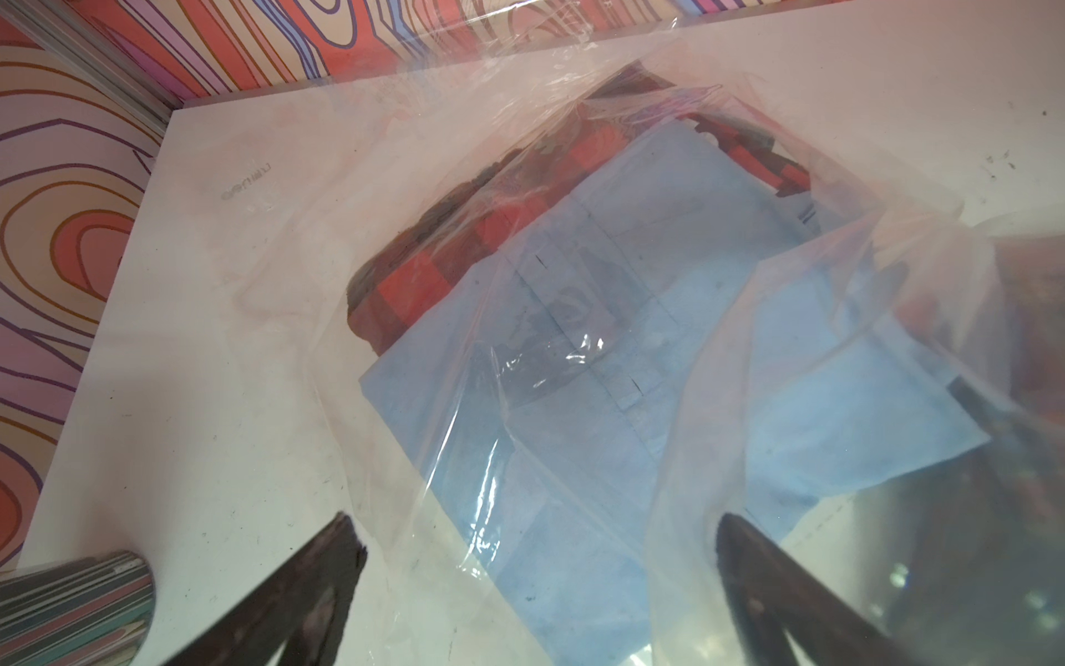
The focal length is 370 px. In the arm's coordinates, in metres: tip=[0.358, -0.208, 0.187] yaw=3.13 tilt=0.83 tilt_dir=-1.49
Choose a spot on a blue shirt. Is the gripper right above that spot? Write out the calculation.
Blue shirt: pixel (576, 375)
Spot straight below the gripper: (557, 503)
Gap right in the picture ≈ 0.013 m
Gap up in the picture ≈ 0.064 m
Picture right, in the arm's axes = (cos(yaw), sin(yaw)) = (cos(3.13), sin(3.13)) = (-1.000, 0.012)
Picture up, in the arm's axes = (-sin(yaw), cos(yaw)) = (-0.012, -1.000)
Move = gap right × picture right + gap up × picture up = 0.013 × (-1.000, 0.012) + 0.064 × (-0.012, -1.000) = (-0.014, -0.064) m
New position = tip + move = (0.358, -0.208) + (-0.014, -0.064) = (0.344, -0.272) m
Distance to move = √((-0.014)² + (-0.064)²) = 0.066 m
Lined up (within 0.02 m)? 0.066 ≥ 0.02, so no
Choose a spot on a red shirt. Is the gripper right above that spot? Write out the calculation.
Red shirt: pixel (415, 288)
Spot straight below the gripper: (557, 503)
Gap right in the picture ≈ -0.088 m
Gap up in the picture ≈ 0.122 m
Picture right, in the arm's axes = (cos(yaw), sin(yaw)) = (cos(3.13), sin(3.13)) = (-1.000, 0.012)
Picture up, in the arm's axes = (-sin(yaw), cos(yaw)) = (-0.012, -1.000)
Move = gap right × picture right + gap up × picture up = -0.088 × (-1.000, 0.012) + 0.122 × (-0.012, -1.000) = (0.087, -0.123) m
New position = tip + move = (0.358, -0.208) + (0.087, -0.123) = (0.445, -0.331) m
Distance to move = √(0.087² + (-0.123)²) = 0.151 m
Lined up (within 0.02 m)? 0.151 ≥ 0.02, so no
